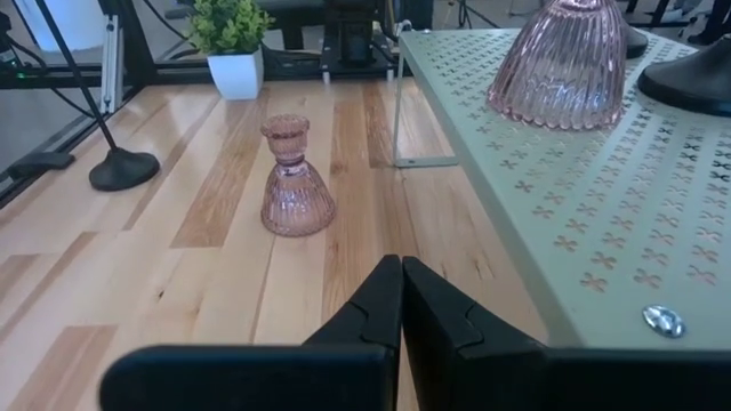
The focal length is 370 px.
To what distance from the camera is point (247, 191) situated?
375mm

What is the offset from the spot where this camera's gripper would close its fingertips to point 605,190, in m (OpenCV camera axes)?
(0.080, -0.025, 0.030)

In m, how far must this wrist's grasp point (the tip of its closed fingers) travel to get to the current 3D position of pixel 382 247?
0.202

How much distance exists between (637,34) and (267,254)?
1.091ft

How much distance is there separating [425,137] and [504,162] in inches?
12.25

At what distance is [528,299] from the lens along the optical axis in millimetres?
267

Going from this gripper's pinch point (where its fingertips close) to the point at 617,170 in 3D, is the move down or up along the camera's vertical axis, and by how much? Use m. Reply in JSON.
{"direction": "up", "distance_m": 0.034}

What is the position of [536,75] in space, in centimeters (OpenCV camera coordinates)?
(8.4, -6.5, 18.2)

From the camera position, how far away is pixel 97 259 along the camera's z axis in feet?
0.988

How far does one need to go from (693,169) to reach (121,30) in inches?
27.30

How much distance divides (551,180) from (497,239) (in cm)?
18.0

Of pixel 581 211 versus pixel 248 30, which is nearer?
pixel 581 211

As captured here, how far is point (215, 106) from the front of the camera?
54.1 centimetres

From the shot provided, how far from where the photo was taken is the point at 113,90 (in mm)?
541

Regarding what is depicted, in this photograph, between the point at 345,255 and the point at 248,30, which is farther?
the point at 248,30

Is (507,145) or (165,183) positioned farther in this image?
(165,183)

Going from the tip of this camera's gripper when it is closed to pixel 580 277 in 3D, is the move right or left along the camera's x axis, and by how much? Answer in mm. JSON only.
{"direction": "right", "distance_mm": 51}

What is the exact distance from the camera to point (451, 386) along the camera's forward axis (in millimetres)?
62

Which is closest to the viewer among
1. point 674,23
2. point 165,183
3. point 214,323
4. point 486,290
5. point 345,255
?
point 214,323

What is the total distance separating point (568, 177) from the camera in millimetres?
147

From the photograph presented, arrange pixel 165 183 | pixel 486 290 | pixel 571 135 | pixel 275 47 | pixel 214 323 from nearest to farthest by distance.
1. pixel 571 135
2. pixel 214 323
3. pixel 486 290
4. pixel 165 183
5. pixel 275 47

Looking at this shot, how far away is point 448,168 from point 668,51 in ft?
0.662

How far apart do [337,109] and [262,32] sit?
0.146 metres

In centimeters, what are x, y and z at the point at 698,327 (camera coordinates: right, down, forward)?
(8.3, 3.0, 9.3)

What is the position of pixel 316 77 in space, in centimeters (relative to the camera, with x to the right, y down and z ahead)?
(-8.2, -21.9, 62.1)

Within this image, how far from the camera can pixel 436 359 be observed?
0.070m

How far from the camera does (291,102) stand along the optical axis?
1.816 feet
